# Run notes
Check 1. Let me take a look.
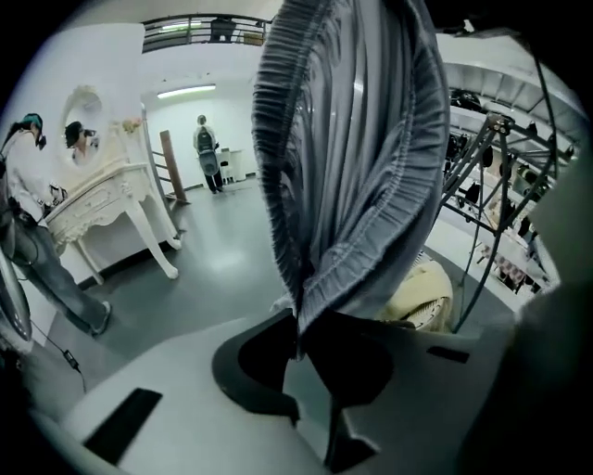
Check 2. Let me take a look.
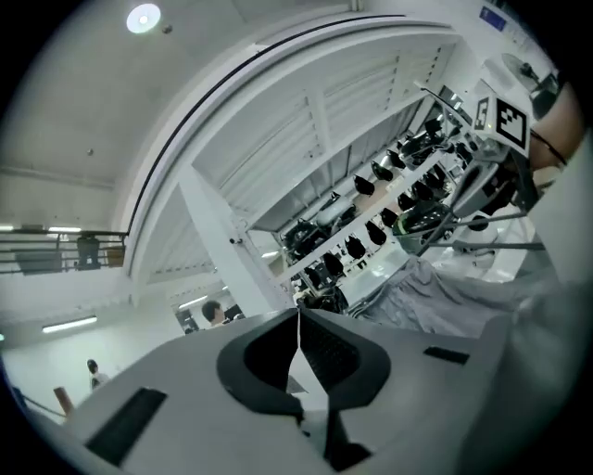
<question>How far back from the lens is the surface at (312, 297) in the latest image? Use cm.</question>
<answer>78.0 cm.</answer>
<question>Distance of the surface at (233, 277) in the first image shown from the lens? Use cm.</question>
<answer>80.4 cm.</answer>
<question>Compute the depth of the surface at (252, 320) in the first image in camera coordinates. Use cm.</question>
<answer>59.2 cm.</answer>
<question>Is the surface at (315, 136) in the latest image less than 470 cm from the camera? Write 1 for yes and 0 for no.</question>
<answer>1</answer>
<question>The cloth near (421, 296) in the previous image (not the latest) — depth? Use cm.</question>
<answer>28.0 cm.</answer>
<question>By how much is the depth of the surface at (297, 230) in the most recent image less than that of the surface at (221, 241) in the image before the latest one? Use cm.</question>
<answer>18.8 cm.</answer>
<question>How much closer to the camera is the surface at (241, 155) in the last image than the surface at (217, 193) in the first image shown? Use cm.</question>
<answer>78.9 cm.</answer>
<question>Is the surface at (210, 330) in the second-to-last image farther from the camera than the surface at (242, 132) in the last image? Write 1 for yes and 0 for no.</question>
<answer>0</answer>
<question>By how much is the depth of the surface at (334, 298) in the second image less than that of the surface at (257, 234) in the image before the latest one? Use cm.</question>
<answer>43.1 cm.</answer>
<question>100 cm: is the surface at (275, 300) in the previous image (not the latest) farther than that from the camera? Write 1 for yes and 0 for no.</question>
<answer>0</answer>
